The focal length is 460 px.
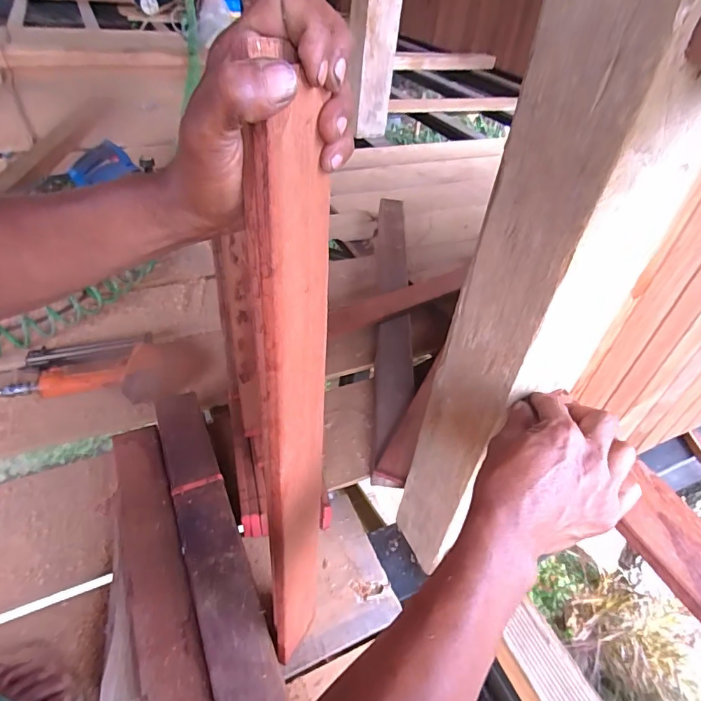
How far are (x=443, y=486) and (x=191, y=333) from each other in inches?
24.62

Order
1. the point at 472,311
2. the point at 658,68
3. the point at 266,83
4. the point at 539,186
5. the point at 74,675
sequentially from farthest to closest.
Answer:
the point at 74,675
the point at 472,311
the point at 539,186
the point at 658,68
the point at 266,83

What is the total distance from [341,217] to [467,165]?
27.23 inches

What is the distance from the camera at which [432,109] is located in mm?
2289

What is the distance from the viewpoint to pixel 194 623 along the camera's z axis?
51.8 cm

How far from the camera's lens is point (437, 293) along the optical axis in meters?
1.014

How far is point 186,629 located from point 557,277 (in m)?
0.524

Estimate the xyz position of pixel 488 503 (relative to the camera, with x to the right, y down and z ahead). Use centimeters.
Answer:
(9.4, 10.4, 31.2)

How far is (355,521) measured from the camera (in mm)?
676

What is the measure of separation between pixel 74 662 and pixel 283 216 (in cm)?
56.7

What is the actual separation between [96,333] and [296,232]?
78.1cm

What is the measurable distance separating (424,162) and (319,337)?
1.645m

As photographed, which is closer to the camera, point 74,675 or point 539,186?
point 539,186

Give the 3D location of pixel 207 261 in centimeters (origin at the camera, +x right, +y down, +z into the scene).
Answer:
(-35.3, -22.1, 113.5)

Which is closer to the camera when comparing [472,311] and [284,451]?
[284,451]

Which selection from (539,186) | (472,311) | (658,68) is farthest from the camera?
(472,311)

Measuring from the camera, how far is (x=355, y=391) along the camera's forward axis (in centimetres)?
87.6

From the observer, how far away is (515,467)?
12.62 inches

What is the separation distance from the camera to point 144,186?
0.271 meters

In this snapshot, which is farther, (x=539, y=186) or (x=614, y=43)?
(x=539, y=186)

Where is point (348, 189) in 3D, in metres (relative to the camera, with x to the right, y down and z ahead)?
(-0.005, -0.543, 1.546)

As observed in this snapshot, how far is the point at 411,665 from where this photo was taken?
0.251 m

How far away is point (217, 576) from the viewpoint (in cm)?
53.6
